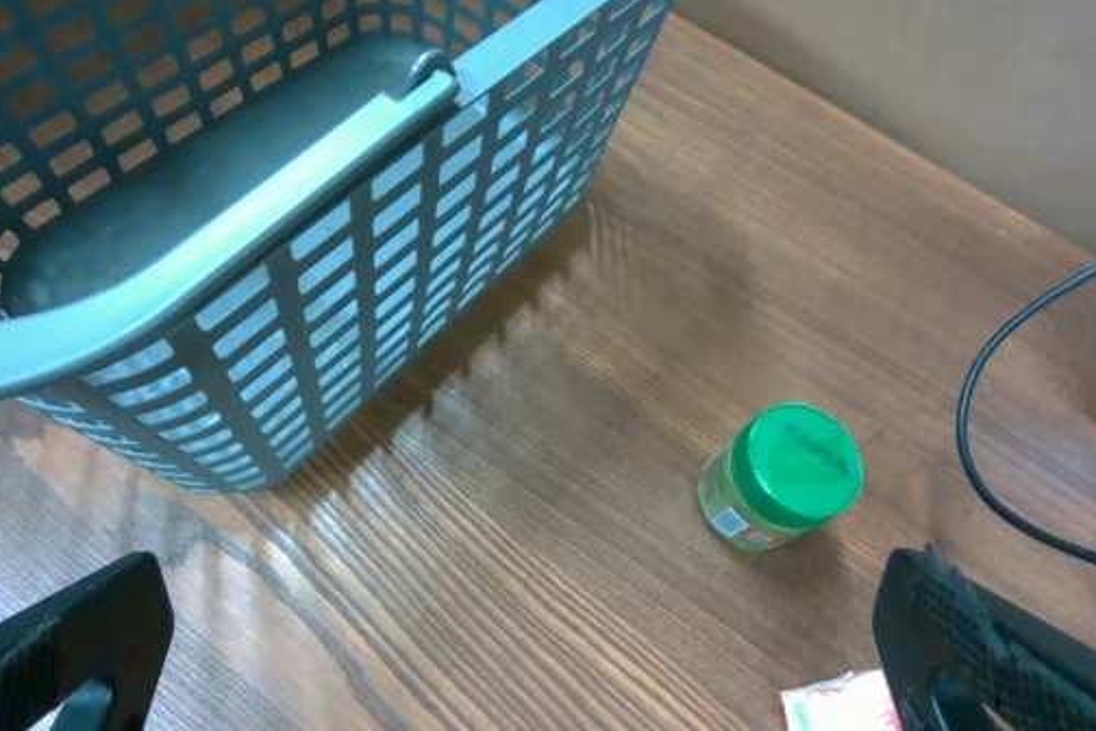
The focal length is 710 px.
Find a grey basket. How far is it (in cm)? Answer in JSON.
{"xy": [203, 162], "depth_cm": 50.6}
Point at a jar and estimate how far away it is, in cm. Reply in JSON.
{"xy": [781, 479], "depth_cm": 37.4}
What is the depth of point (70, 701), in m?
0.082
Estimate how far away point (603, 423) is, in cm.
47.0
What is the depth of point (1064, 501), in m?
0.483
